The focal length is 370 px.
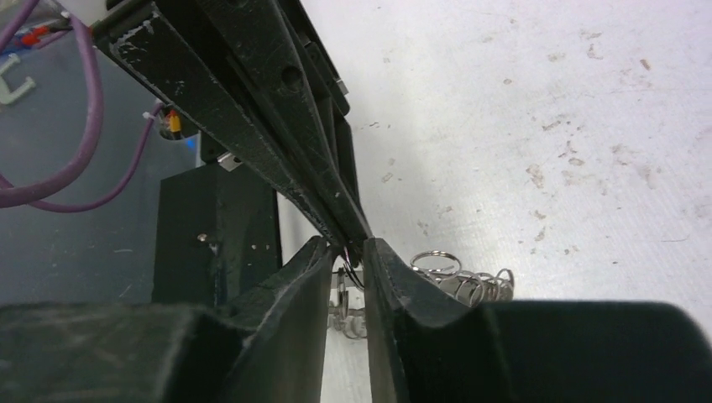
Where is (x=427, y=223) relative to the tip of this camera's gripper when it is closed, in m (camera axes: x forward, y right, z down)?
(0.153, 0.065, 0.001)

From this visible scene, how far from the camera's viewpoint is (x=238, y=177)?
1.244 ft

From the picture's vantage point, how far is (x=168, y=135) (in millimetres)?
435

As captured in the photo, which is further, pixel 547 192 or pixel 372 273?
pixel 547 192

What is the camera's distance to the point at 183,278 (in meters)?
0.346

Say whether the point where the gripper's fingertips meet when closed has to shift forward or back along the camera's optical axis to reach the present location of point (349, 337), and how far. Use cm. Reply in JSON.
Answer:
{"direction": "forward", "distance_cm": 13.2}

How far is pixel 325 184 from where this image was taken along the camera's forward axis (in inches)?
5.78

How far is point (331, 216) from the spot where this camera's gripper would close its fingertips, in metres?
0.014

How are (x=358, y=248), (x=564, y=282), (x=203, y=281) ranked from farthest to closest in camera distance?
(x=203, y=281), (x=564, y=282), (x=358, y=248)

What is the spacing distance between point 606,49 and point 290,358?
0.393 meters

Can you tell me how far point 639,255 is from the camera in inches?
9.83

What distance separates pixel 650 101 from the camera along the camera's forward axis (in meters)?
0.292

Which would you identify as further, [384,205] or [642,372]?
[384,205]

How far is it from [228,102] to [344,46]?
0.321 m

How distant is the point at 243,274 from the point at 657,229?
0.326 metres

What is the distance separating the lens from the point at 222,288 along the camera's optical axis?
330 mm

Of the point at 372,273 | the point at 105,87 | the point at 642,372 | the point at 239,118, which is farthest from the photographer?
the point at 105,87

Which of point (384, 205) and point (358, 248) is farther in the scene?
point (384, 205)

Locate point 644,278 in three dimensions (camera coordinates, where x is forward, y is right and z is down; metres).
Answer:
(0.243, 0.197, 0.052)

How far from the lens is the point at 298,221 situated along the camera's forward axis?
33.9cm

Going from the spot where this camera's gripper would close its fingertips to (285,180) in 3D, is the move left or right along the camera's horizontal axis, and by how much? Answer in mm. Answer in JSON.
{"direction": "left", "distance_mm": 24}

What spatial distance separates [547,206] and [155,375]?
30.2cm

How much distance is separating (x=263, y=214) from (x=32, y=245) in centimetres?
30.8

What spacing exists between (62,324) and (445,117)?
13.38 inches

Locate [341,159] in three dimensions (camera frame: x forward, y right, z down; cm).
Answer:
(18.5, -0.6, -2.1)

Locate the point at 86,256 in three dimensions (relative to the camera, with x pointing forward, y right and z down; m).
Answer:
(0.396, -0.292, 0.061)

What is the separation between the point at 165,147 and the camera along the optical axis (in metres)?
0.431
